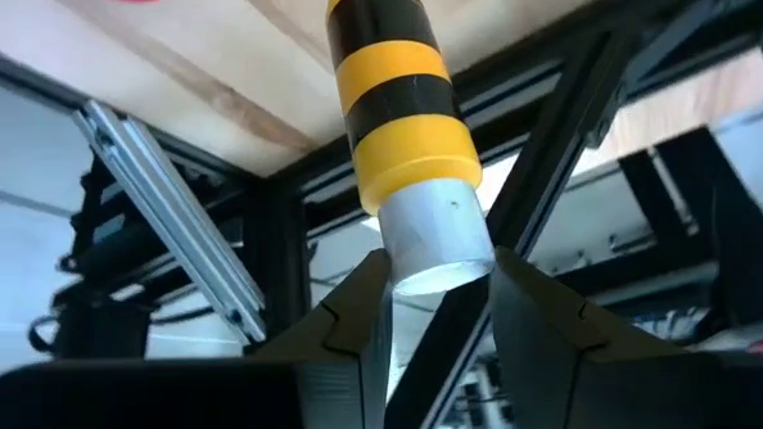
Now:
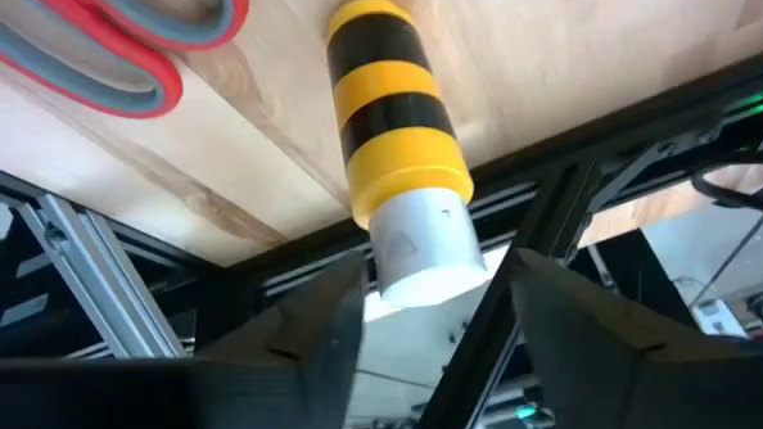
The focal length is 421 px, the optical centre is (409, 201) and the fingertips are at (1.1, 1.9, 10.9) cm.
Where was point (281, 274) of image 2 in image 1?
[315, 178]
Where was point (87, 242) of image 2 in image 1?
[136, 151]
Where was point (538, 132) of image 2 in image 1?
[566, 1]
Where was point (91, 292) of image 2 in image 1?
[151, 205]
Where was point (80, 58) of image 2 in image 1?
out of view
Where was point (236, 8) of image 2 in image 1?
out of view
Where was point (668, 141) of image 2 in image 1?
out of view
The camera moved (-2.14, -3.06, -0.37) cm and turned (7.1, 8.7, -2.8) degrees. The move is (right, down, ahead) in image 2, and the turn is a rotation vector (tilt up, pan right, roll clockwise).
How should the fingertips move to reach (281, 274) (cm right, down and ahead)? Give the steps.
Same point in image 1: (315, 178)
Lens distortion: small
With the camera's turn undone = (315, 178) rotated by (-7.1, -8.7, 2.8) degrees = (245, 224)
Disparity in y = 224 - 274 = -50 px
Pixels from centre = 224 - 201 = 23 px
Depth = (focal length × move down - pixels from centre × move ahead) / disparity = (421 × (-3.06) - 23 × (-0.37)) / (-50) = (-1288.26 - (-8.51)) / (-50) = -1279.75 / (-50) = 25.6 cm
Right of the camera = (x - centre x) × depth / focal length = (281 - 409) × 25.6 / 421 = -7.8 cm
Down from the camera = (y - centre y) × depth / focal length = (274 - 201) × 25.6 / 421 = 4.4 cm
Offset = (right, down, depth) - fingertips = (-7.8, 4.4, 25.6) - (1.1, 1.9, 10.9) = (-8.9, 2.5, 14.7) cm
Is that point where the fingertips would close? no
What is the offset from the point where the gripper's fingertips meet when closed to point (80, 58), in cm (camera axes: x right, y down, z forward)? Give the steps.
Same point in image 1: out of view, so can't triangulate
Estimated depth ≈ 13.7 cm
Right of the camera ≈ -10.9 cm
Down from the camera ≈ -4.7 cm
Offset = (right, down, depth) - fingertips = (-10.9, -4.7, 13.7) - (1.1, 1.9, 10.9) = (-12.0, -6.6, 2.8) cm
Is that point where the fingertips would close? no
